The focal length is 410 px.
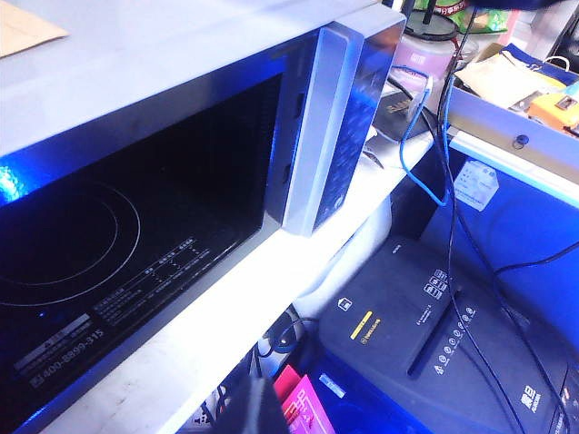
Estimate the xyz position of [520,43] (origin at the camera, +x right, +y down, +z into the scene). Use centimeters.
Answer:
(53.9, -40.6, 95.7)

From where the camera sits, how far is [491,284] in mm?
822

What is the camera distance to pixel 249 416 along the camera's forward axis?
8.8cm

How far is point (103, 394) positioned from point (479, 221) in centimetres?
67.9

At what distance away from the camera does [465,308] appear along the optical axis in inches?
30.50

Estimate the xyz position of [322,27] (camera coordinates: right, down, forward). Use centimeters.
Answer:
(2.5, -14.7, 32.0)

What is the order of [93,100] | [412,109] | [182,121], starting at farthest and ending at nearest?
[412,109], [182,121], [93,100]

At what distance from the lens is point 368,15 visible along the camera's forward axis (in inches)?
13.47

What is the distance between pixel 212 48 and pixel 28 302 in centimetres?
26.1

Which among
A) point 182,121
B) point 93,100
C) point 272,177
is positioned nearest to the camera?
point 93,100

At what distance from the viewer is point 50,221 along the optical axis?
41.1 centimetres

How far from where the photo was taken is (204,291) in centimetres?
43.4

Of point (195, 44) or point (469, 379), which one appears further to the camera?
point (469, 379)

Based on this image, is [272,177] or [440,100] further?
[440,100]

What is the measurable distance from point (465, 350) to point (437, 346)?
0.05 metres

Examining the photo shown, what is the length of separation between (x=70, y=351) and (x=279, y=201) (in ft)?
0.79

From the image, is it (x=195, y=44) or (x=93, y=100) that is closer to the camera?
(x=93, y=100)

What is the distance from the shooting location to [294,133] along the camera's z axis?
1.275 ft

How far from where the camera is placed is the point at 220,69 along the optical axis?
251 millimetres

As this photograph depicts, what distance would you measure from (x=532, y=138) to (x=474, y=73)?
155 millimetres

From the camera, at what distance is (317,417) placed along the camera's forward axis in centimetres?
59.5

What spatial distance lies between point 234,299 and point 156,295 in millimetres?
98

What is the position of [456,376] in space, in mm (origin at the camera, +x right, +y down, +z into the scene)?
(276, 264, 679)
